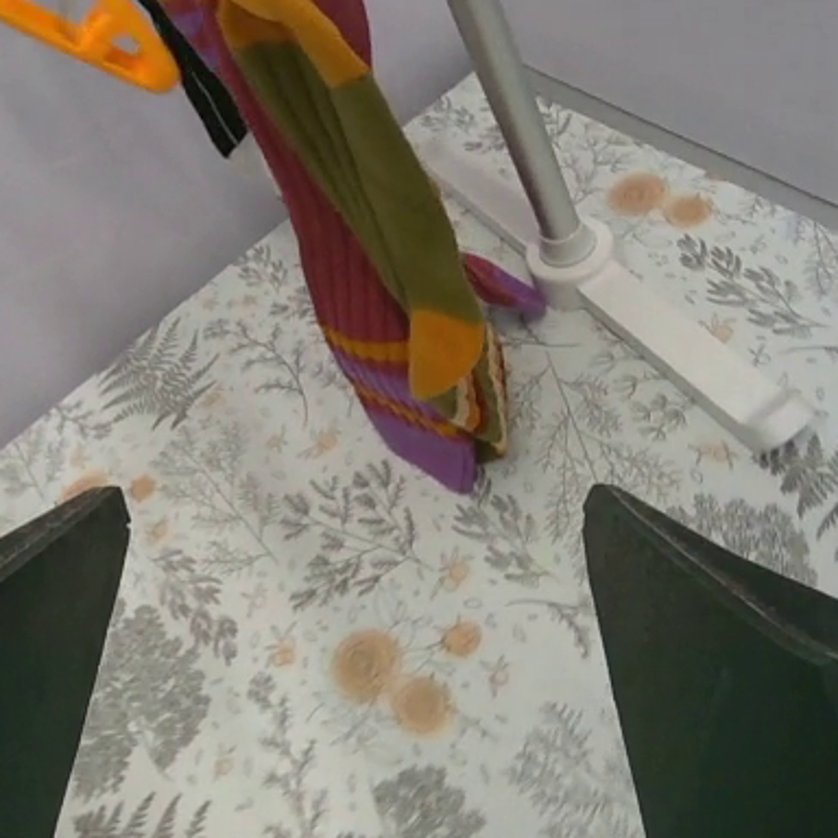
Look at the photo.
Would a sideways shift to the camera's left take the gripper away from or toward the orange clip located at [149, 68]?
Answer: toward
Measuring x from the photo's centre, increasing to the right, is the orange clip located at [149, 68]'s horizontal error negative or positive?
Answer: negative
